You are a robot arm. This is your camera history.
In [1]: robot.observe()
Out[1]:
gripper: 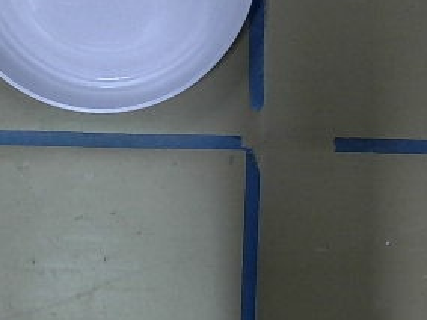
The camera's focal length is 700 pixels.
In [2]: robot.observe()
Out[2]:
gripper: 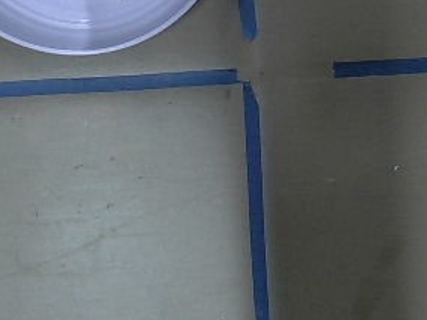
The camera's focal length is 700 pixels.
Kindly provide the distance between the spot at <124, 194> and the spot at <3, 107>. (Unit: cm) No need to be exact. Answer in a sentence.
The distance is about 10 centimeters.
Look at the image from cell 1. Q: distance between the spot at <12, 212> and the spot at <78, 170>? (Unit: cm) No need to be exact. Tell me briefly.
Roughly 6 centimeters in a straight line.
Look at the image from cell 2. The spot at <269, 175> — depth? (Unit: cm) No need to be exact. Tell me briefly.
48 centimeters, roughly.
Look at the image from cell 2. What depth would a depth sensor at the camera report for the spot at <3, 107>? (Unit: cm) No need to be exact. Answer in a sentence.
I'd say 47 centimeters.
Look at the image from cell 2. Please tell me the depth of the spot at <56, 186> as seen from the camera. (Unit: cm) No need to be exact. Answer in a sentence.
I'd estimate 48 centimeters.
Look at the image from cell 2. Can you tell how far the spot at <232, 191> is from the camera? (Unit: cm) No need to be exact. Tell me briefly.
Somewhere near 48 centimeters.
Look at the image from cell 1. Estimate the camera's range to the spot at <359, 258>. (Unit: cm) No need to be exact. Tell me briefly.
Approximately 49 centimeters.
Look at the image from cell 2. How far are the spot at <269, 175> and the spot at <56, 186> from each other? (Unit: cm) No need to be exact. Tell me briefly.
Roughly 15 centimeters.
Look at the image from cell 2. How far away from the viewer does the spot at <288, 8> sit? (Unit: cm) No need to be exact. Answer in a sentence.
The spot at <288, 8> sits about 46 centimeters away.
